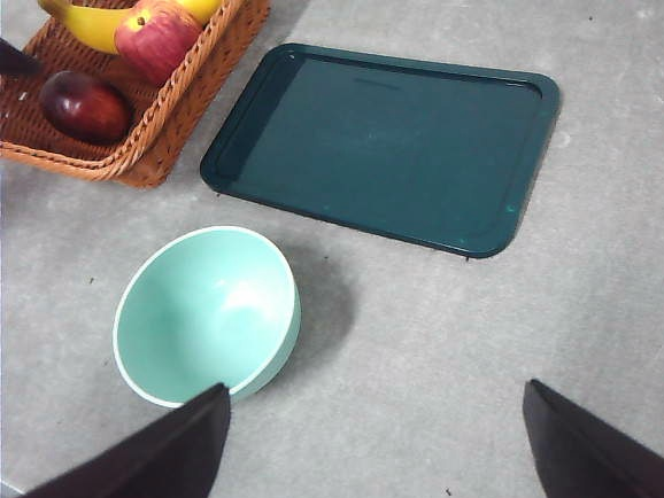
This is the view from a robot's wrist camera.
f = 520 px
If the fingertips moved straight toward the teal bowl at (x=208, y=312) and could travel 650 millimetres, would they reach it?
yes
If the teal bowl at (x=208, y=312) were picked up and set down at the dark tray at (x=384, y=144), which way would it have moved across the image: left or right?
right
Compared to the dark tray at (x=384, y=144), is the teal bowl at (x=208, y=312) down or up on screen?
down
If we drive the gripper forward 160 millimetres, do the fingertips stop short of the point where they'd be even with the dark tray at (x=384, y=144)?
yes
